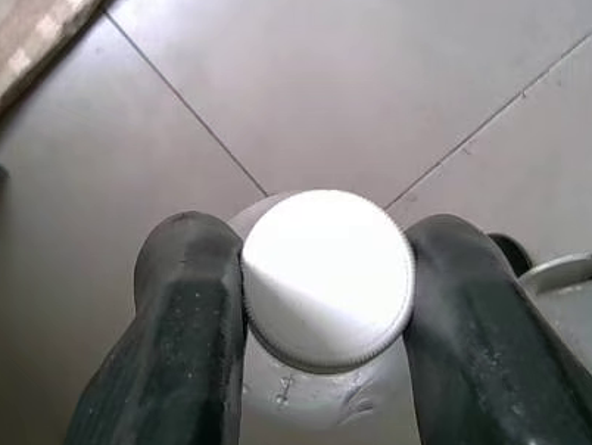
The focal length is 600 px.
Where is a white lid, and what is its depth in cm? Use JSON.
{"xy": [329, 270], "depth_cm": 8.8}
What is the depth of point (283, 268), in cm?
8.9
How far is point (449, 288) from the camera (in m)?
0.078
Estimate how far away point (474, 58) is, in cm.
57.6
